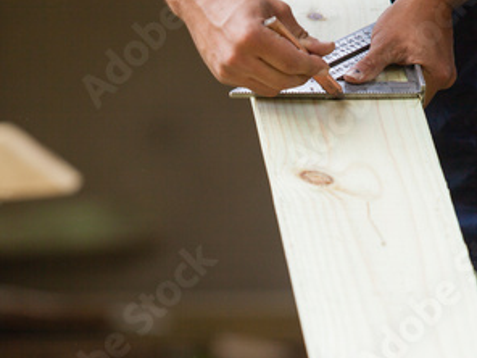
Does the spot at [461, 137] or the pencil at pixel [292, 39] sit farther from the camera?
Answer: The spot at [461, 137]
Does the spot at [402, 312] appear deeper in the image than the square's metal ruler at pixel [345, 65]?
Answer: No
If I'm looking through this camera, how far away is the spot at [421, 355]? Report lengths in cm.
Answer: 109.4 centimetres
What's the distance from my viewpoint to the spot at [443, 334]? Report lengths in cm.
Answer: 111.0 centimetres
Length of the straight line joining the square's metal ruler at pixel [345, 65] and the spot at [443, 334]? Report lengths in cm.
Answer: 30.5 centimetres
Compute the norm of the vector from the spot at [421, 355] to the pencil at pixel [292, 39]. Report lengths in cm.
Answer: 30.4 centimetres
